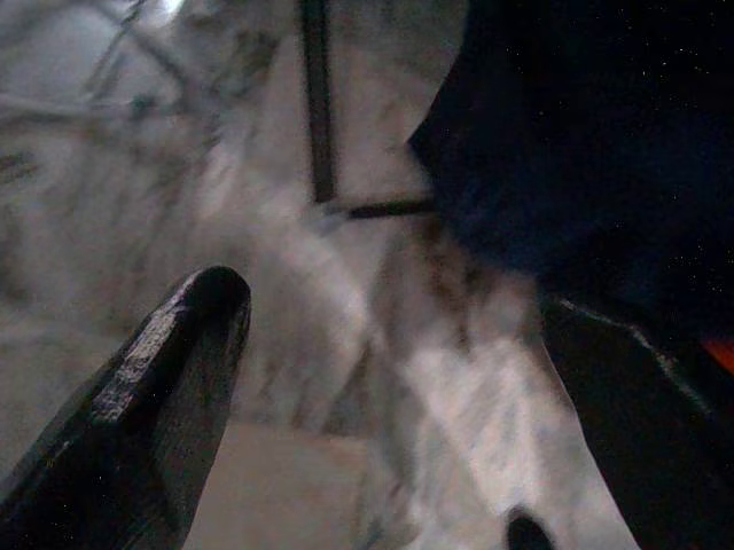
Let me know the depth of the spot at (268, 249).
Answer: Close to 0.80 metres.
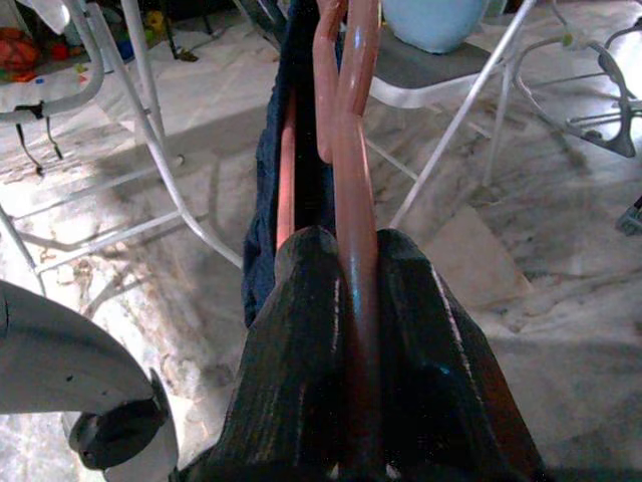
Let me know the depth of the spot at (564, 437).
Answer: Close to 0.75 metres.
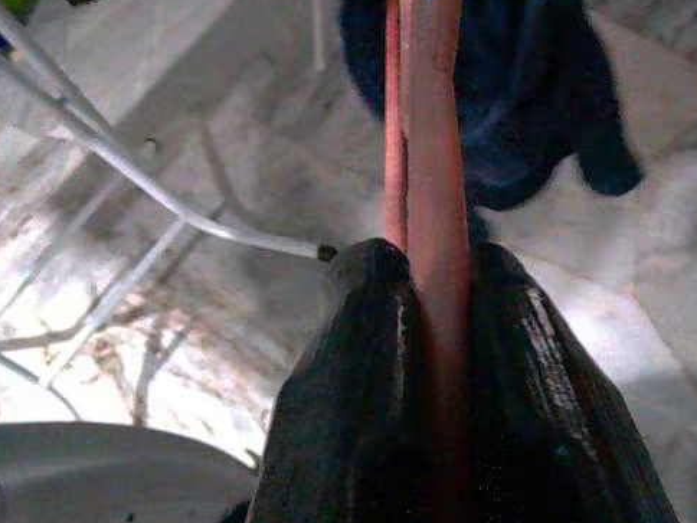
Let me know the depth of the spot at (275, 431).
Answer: Close to 0.06 metres.
